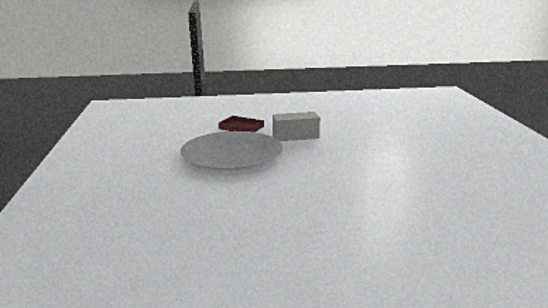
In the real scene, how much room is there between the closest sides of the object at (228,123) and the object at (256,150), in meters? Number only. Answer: 0.023
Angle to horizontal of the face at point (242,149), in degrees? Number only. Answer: 1
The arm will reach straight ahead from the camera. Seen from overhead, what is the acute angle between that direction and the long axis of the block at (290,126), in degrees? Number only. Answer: 80
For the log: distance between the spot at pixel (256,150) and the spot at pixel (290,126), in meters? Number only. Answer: 0.108
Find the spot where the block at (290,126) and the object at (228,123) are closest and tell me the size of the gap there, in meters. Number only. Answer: 0.047
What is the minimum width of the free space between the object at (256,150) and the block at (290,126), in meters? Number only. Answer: 0.014
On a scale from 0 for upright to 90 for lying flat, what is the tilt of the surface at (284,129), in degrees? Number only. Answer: 0
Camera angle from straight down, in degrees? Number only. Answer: 68
